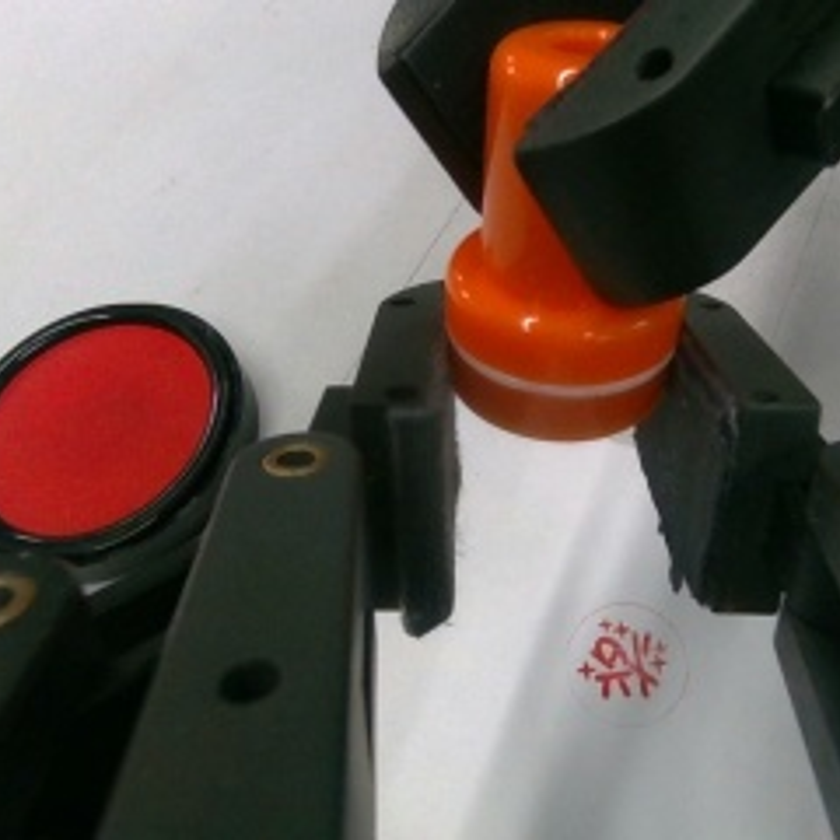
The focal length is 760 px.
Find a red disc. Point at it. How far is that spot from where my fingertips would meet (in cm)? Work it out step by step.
Where the fingertips would meet: pixel (530, 387), depth ≈ 10.8 cm
Red disc: pixel (96, 418), depth ≈ 17.5 cm
Ahead = object depth - fingertip depth = 17.5 - 10.8 = 6.7 cm
Right of the fingertips ≈ -9.8 cm
Down from the fingertips ≈ 0.4 cm
Distance = √(ahead² + right² + down²) = √(6.7² + (-9.8)² + 0.4²) = 11.9 cm
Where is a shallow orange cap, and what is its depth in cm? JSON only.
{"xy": [561, 355], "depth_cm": 7.9}
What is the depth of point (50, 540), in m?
0.159
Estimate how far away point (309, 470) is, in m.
0.071
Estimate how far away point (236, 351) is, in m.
0.196
